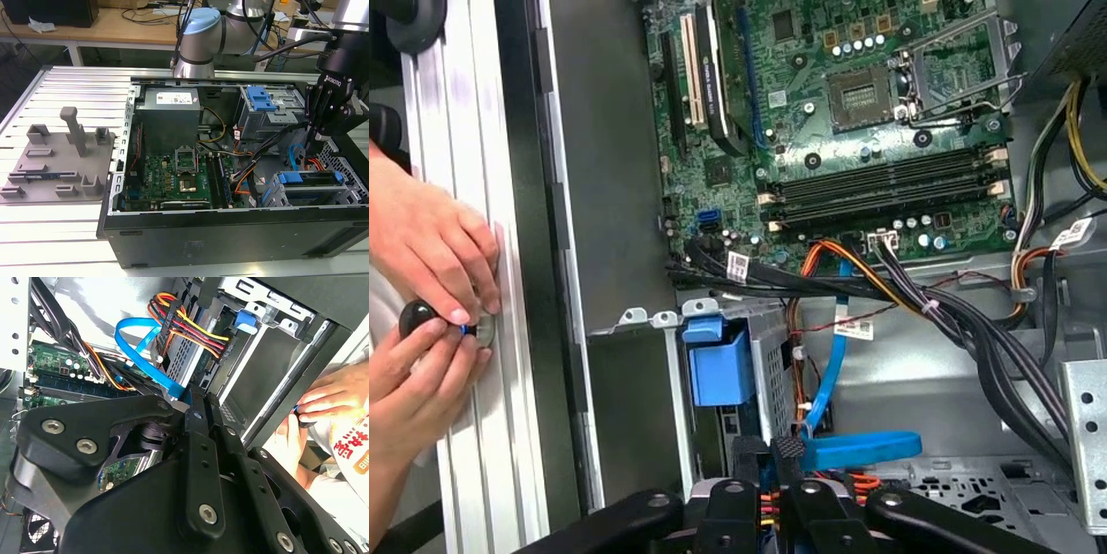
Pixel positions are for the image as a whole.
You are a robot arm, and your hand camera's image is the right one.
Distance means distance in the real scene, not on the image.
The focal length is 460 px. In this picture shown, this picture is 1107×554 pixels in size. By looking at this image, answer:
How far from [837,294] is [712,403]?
0.366ft

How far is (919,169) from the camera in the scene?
11.87 inches

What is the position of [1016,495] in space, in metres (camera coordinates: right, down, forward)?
(0.163, 0.124, 0.263)

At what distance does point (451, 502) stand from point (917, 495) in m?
0.51

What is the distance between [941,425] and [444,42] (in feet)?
1.91

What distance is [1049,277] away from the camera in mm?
227

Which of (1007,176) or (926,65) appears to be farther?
(926,65)

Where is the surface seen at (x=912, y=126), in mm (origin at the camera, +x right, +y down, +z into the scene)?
(120, -105, 308)

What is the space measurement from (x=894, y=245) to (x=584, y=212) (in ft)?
0.62

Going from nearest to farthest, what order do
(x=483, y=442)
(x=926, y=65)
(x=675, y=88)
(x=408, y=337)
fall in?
(x=926, y=65)
(x=675, y=88)
(x=408, y=337)
(x=483, y=442)

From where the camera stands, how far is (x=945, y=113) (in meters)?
0.29

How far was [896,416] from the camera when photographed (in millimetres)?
329

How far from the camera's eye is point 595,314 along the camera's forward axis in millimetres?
227

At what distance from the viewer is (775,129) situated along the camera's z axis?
1.110 ft

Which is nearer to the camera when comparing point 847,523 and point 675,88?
point 847,523

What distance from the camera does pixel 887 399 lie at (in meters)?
0.33

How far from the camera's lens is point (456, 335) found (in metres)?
0.40
